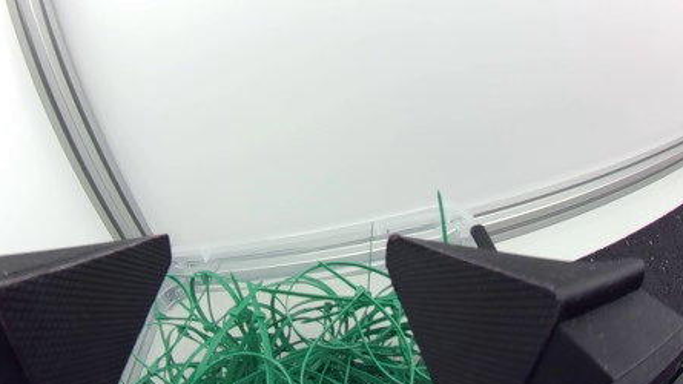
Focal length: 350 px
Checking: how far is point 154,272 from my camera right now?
Roughly 9.4 centimetres.
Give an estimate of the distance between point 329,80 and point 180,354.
Roughly 37.1 centimetres.
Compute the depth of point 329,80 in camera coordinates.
Roughly 35.6 centimetres.
